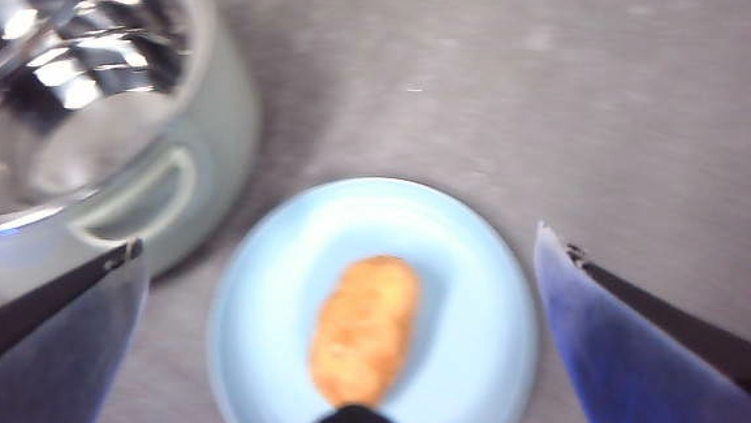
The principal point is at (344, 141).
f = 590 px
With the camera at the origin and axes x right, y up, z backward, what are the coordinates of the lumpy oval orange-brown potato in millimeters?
(11, -103, -335)
